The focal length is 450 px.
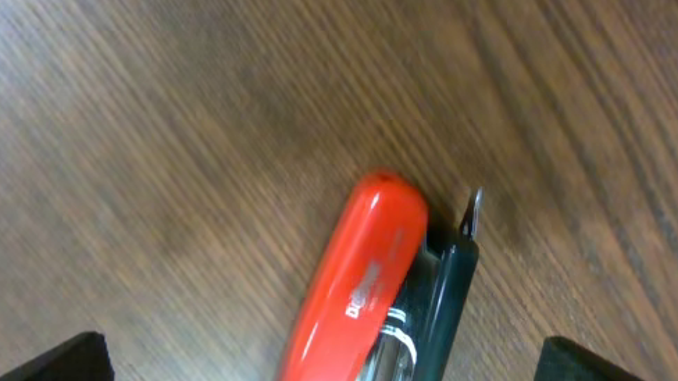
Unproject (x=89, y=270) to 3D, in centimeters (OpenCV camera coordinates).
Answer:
(-6.6, 2.1, 11.7)

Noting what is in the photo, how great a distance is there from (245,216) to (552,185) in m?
0.080

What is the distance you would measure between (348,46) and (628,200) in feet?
0.276

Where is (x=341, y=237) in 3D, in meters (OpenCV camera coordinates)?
(0.000, 0.010, 0.101)

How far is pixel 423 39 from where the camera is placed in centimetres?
11.2

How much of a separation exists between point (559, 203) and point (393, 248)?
5.2 centimetres

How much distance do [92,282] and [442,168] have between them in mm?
97

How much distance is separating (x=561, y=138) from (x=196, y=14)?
0.319 feet

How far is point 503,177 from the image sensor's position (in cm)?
11.8

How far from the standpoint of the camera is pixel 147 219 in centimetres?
11.6

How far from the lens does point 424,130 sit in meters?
0.116

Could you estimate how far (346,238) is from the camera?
0.099m

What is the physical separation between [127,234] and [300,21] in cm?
7.1

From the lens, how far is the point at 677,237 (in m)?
0.123

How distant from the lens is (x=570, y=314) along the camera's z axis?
0.125 meters

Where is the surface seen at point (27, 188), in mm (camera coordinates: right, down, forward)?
(-81, -1, 113)

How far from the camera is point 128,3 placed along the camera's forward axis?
0.108m

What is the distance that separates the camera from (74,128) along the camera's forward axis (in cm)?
11.2
